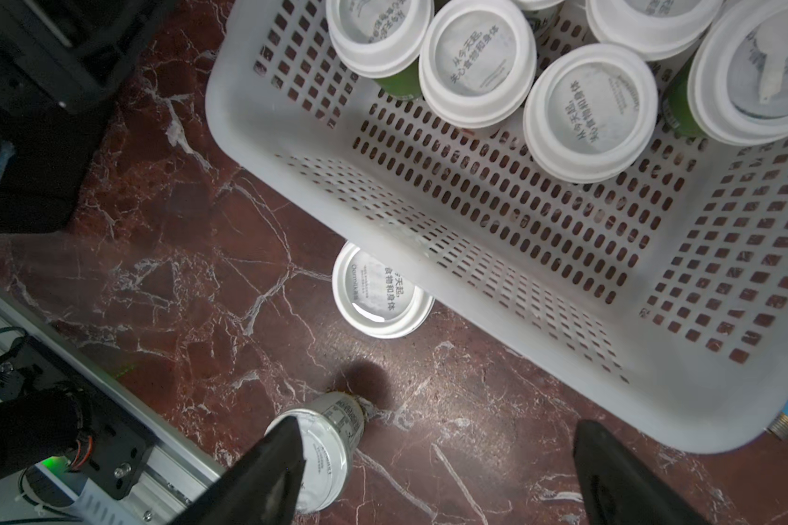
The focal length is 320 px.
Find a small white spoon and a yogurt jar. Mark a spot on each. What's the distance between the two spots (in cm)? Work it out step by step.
Small white spoon: pixel (781, 32), depth ~ 16.4 cm
Yogurt jar: pixel (591, 108), depth ~ 18.8 cm
Difference in the image plane ~ 9.2 cm
Depth difference = 18.8 - 16.4 = 2.4 cm
Total distance = sqrt(difference in the image plane**2 + depth difference**2) = sqrt(9.2**2 + 2.4**2) = 9.5 cm
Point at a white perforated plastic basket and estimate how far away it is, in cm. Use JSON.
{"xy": [682, 284], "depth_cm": 21.4}
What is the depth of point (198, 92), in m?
0.320
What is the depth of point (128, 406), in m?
0.332
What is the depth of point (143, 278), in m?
0.332
